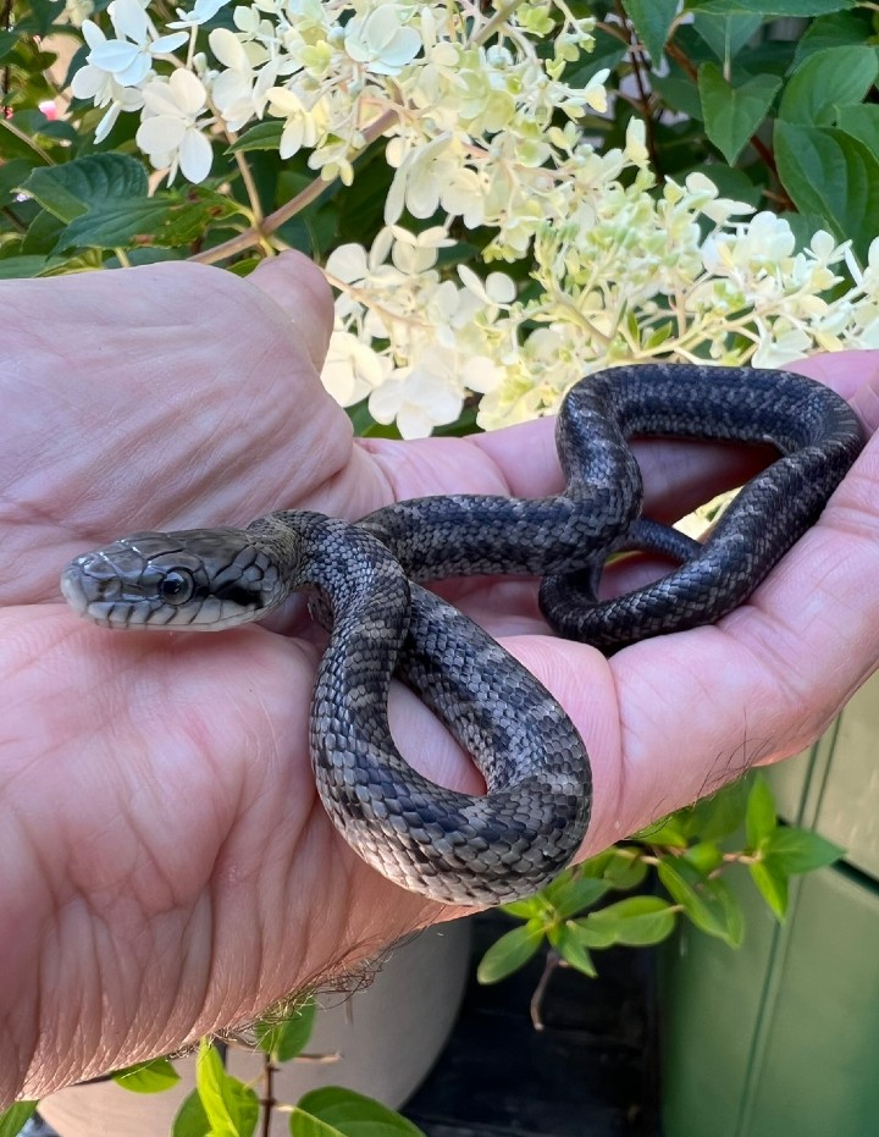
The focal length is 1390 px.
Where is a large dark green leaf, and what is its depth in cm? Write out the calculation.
Pixel: (87, 183)
Edges: (25, 192), (145, 174)
Span in pixels = sqrt((145 - 25)^2 + (192 - 174)^2) = 121 px
True span ≈ 2.1 cm
Distance from the camera = focal length * true span / span in pixels = 1390 * 2.1 / 121 = 24.1 cm
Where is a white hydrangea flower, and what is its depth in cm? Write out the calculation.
Pixel: (176, 126)
Edges: (170, 77), (186, 177)
Span in pixels = sqrt((186 - 170)^2 + (177 - 77)^2) = 101 px
True span ≈ 1.7 cm
Distance from the camera = focal length * true span / span in pixels = 1390 * 1.7 / 101 = 23.4 cm
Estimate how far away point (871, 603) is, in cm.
24.7
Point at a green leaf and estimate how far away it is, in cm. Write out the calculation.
Pixel: (148, 221)
Edges: (61, 237), (237, 205)
Span in pixels = sqrt((237 - 61)^2 + (237 - 205)^2) = 179 px
True span ≈ 3.1 cm
Distance from the camera = focal length * true span / span in pixels = 1390 * 3.1 / 179 = 24.1 cm
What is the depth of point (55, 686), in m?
0.202
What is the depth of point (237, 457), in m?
0.262
